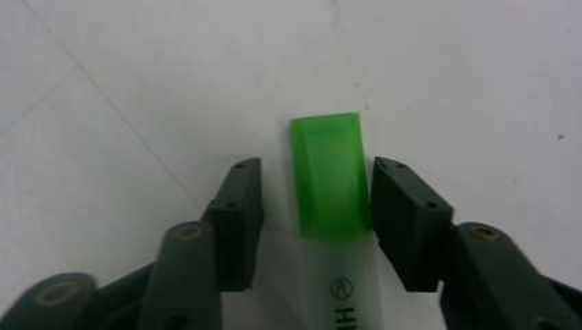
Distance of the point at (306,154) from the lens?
3.7 inches

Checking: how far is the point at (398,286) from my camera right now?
4.4 inches

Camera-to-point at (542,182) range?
4.4 inches

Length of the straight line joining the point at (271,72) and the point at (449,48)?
2.6 inches

